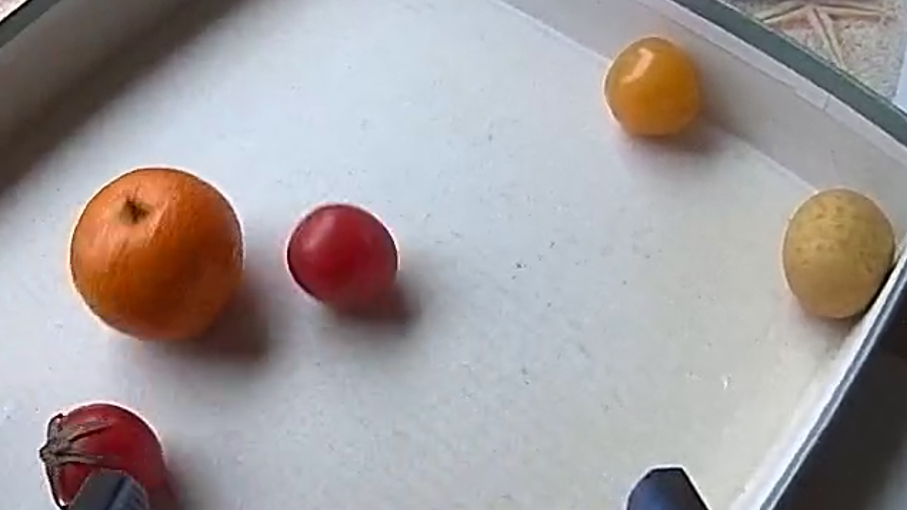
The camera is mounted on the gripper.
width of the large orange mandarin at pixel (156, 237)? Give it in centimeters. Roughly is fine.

It measures about 4 cm.

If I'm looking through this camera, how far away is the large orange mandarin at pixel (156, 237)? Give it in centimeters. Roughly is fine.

It's about 17 cm away.

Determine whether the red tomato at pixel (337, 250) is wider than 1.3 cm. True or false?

true

